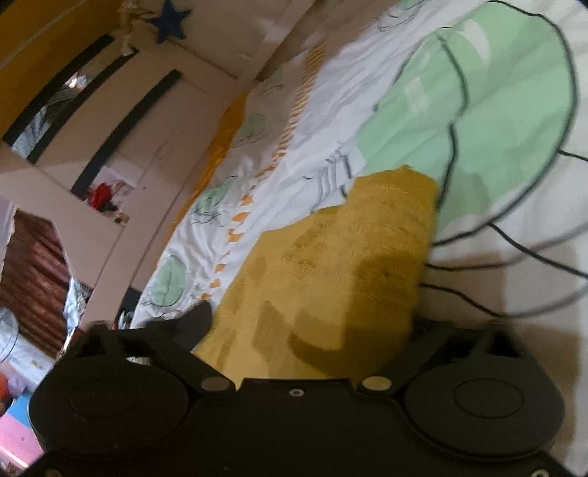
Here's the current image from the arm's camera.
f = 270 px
As for the dark blue star @ x=170, y=22 and the spot at x=507, y=81, the farther away is the dark blue star @ x=170, y=22.
As for the spot at x=432, y=138 and the spot at x=459, y=192, the farther away is the spot at x=432, y=138.
As for the spot at x=388, y=150 and the spot at x=143, y=332, the farther away is the spot at x=388, y=150.
As for the spot at x=127, y=141 and the spot at x=360, y=80, the farther away is the spot at x=127, y=141.
distance from the dark blue star @ x=170, y=22 to the spot at x=360, y=80 is roughly one hundred fifteen centimetres
